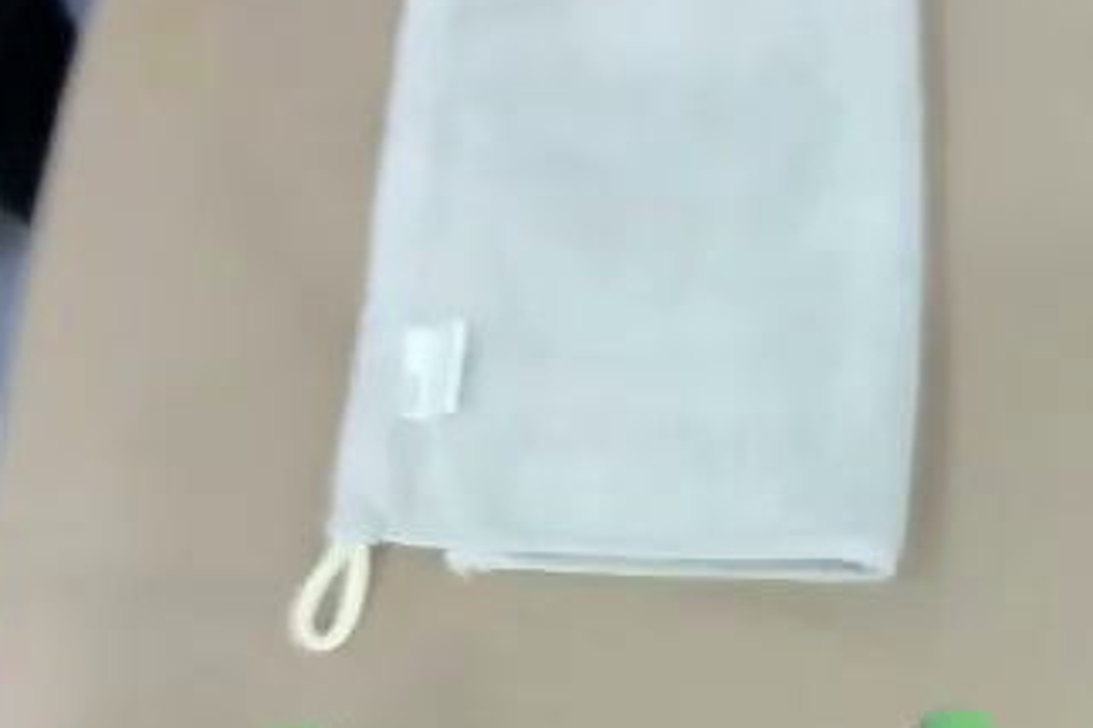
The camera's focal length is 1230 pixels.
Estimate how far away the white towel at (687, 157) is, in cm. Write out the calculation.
Real size ≈ 18.5 cm
Edges: (384, 151), (919, 163)
Size in pixels = sqrt((919 - 384)^2 + (163 - 151)^2) = 535 px
Depth = focal length * real size / size in pixels = 1230 * 18.5 / 535 = 42.5 cm
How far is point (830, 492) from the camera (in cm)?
38.2
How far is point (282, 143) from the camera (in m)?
0.429
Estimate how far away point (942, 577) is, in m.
0.376
